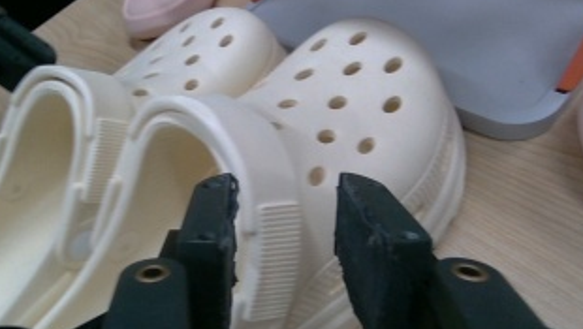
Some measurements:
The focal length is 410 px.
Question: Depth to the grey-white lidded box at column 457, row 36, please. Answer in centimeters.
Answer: Roughly 26.0 cm from the viewpoint.

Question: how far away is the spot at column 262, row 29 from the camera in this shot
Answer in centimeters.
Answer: That's 24.0 cm.

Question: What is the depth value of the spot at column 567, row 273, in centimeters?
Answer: The camera is 17.6 cm from the spot at column 567, row 273.

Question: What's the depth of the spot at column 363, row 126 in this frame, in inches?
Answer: Its depth is about 6.9 in.

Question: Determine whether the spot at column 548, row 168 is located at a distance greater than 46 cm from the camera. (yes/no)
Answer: No

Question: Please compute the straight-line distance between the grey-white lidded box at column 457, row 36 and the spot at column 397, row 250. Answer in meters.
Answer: Just about 0.221 m.

